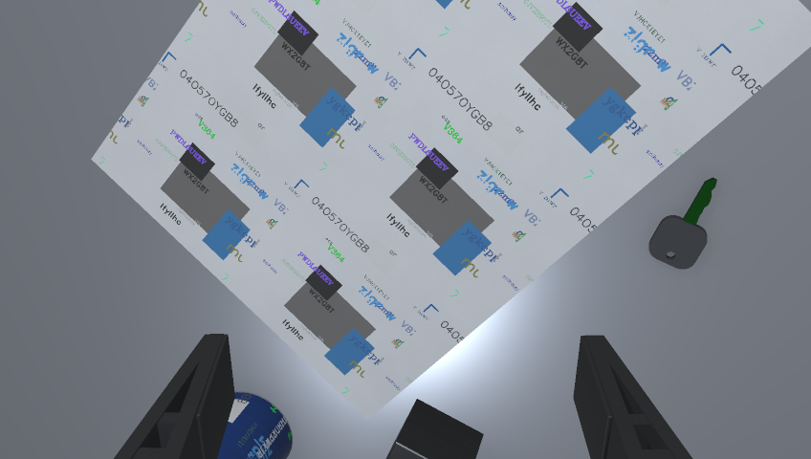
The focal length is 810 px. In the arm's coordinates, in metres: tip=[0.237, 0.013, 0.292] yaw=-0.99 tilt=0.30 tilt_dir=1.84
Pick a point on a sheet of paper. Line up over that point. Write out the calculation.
Sheet of paper: at (422, 152)
Spot straight below the gripper: (563, 78)
Offset right in the image ≈ -0.064 m
Offset up in the image ≈ -0.039 m
Image right, in the arm's axes = (cos(yaw), sin(yaw)) = (cos(-0.99), sin(-0.99)) = (0.549, -0.836)
Image up, in the arm's axes = (-sin(yaw), cos(yaw)) = (0.836, 0.549)
Move = offset right × image right + offset up × image up = -0.064 × (0.549, -0.836) + (-0.039) × (0.836, 0.549) = (-0.068, 0.032) m
Goal = tip + move = (0.237, 0.013) + (-0.068, 0.032) = (0.169, 0.045) m
Length of the move = √((-0.068)² + 0.032²) = 0.075 m
Lined up before the move (within 0.02 m)? 0.075 ≥ 0.02, so no
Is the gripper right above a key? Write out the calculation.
Key: at (683, 232)
Spot straight below the gripper: (563, 78)
Offset right in the image ≈ 0.058 m
Offset up in the image ≈ -0.066 m
Image right, in the arm's axes = (cos(yaw), sin(yaw)) = (cos(-0.99), sin(-0.99)) = (0.549, -0.836)
Image up, in the arm's axes = (-sin(yaw), cos(yaw)) = (0.836, 0.549)
Move = offset right × image right + offset up × image up = 0.058 × (0.549, -0.836) + (-0.066) × (0.836, 0.549) = (-0.023, -0.085) m
Goal = tip + move = (0.237, 0.013) + (-0.023, -0.085) = (0.214, -0.072) m
Length of the move = √((-0.023)² + (-0.085)²) = 0.088 m
Lined up (within 0.02 m)? 0.088 ≥ 0.02, so no
